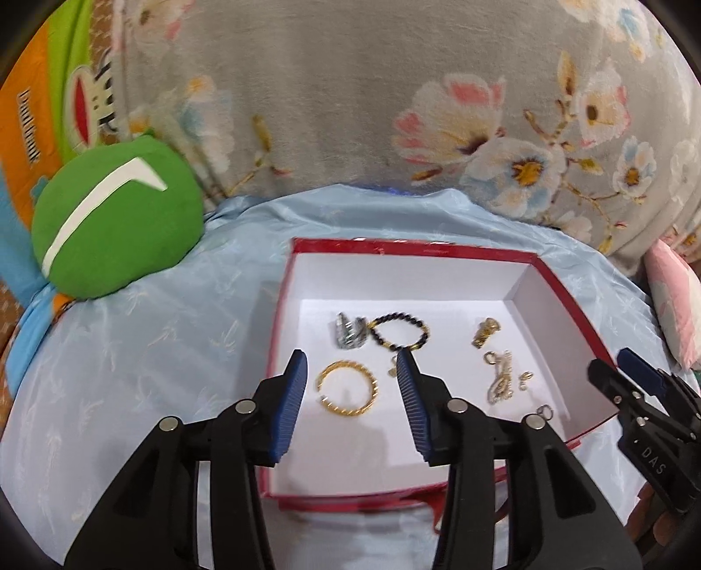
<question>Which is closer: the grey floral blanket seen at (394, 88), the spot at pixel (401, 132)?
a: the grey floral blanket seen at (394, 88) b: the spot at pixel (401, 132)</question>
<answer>a: the grey floral blanket seen at (394, 88)</answer>
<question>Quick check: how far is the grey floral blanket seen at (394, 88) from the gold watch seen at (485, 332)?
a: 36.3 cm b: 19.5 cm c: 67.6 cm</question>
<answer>a: 36.3 cm</answer>
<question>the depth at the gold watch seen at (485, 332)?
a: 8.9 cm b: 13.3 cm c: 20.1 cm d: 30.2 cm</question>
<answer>d: 30.2 cm</answer>
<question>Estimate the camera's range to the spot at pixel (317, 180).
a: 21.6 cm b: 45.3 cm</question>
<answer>b: 45.3 cm</answer>
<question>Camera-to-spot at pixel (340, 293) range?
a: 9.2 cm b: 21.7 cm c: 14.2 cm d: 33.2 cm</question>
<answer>d: 33.2 cm</answer>
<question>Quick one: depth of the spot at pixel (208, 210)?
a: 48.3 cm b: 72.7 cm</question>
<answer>a: 48.3 cm</answer>
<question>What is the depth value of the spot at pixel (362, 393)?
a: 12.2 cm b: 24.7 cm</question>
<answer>b: 24.7 cm</answer>
